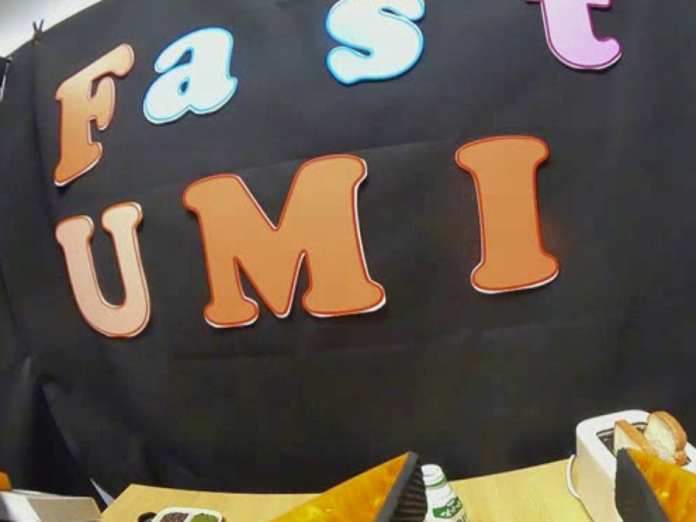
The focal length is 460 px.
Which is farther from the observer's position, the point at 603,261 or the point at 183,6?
the point at 183,6

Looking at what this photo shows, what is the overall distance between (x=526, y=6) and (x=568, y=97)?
26.6 cm

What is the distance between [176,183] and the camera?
2.949ft

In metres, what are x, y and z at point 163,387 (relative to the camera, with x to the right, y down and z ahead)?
(-0.459, 0.320, 0.966)

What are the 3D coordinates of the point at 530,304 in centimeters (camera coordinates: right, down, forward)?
(34.8, 9.8, 81.1)

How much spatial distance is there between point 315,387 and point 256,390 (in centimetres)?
13.4

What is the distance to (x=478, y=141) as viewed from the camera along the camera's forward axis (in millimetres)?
804

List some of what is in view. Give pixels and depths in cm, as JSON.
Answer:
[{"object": "bottle", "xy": [450, 517], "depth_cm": 48.3}]

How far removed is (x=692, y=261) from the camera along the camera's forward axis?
28.92 inches

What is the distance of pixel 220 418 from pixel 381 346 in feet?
1.43

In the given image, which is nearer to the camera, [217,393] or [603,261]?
[603,261]

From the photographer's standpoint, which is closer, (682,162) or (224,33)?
(682,162)

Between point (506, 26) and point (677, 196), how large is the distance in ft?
1.82

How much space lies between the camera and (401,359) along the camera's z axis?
2.816 feet

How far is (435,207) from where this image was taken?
825mm

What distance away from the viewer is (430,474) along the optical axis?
0.50 m

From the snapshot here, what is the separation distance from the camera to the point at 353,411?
34.87 inches

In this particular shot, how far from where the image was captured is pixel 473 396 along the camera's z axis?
2.764ft
